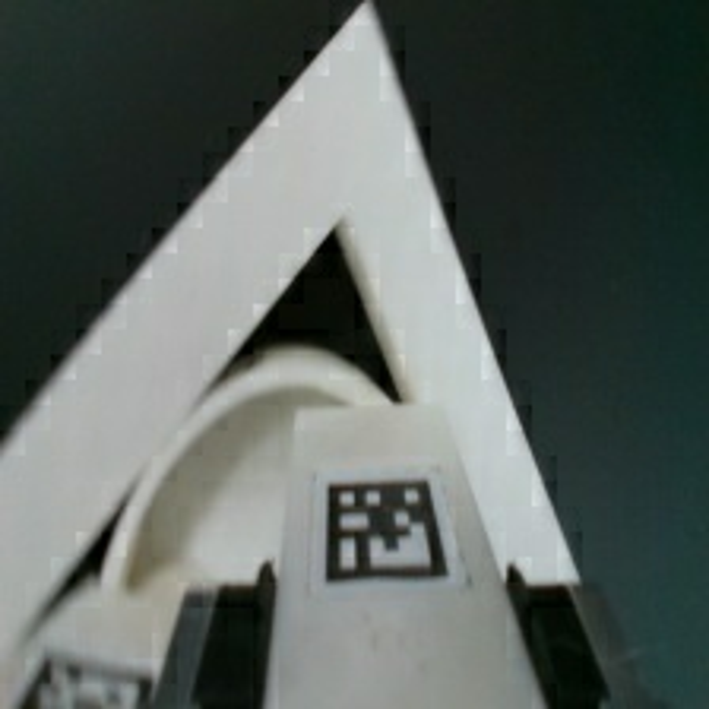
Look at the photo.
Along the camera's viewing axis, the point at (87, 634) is 12.0 cm out.
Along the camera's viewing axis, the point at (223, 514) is 14.3 cm out.
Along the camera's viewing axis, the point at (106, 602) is 12.5 cm out.
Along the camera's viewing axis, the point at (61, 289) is 13.6 cm out.
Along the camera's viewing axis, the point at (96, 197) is 13.6 cm out.
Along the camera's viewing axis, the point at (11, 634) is 11.0 cm out.
